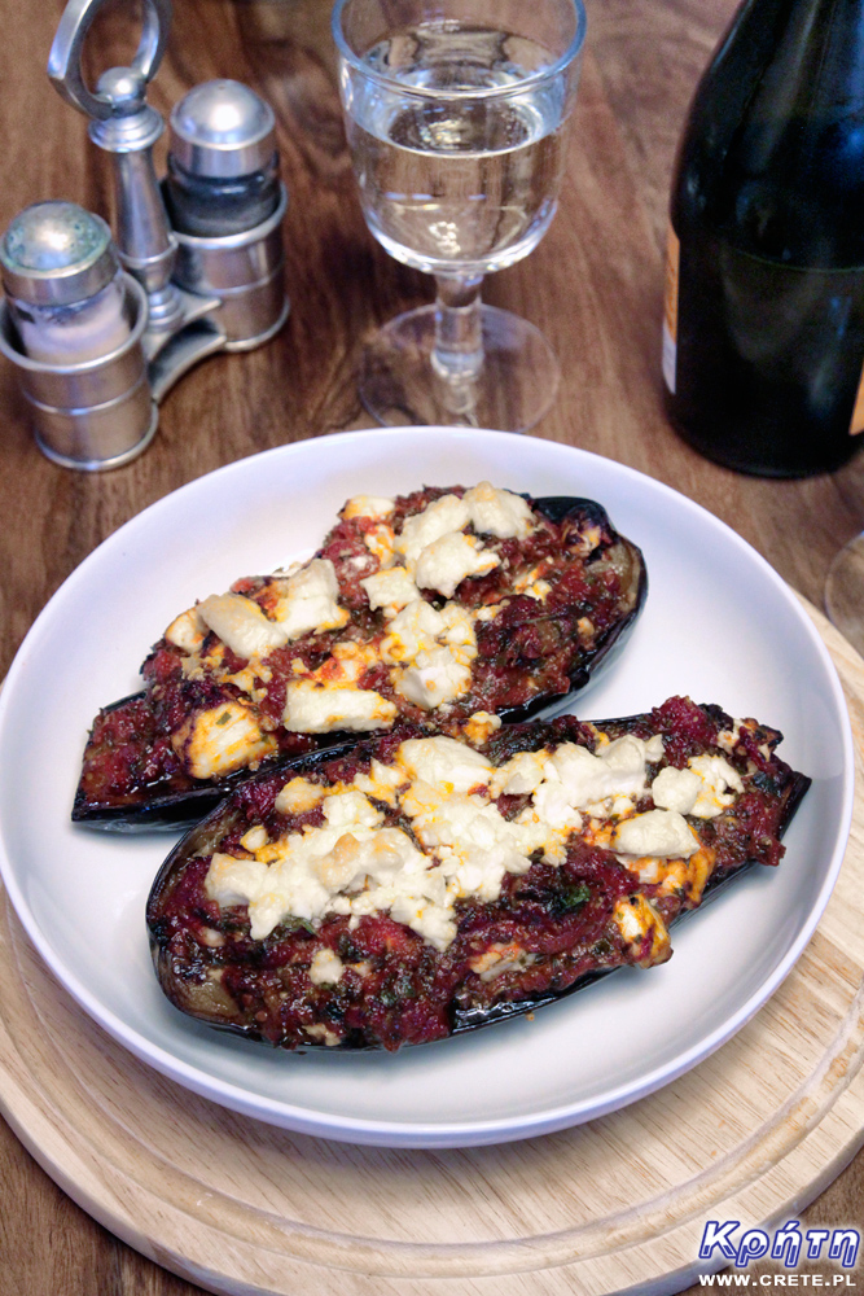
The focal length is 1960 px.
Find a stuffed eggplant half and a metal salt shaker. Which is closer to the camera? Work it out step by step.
Stuffed eggplant half: at (459, 874), depth ≈ 48.3 cm
Metal salt shaker: at (228, 208), depth ≈ 65.9 cm
Comparison: 48.3 < 65.9
Answer: stuffed eggplant half
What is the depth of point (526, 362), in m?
0.694
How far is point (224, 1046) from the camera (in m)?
0.489
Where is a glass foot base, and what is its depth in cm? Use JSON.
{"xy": [459, 399], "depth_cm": 68.4}
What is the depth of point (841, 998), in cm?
50.5
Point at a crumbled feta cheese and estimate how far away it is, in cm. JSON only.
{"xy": [334, 708], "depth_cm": 51.9}
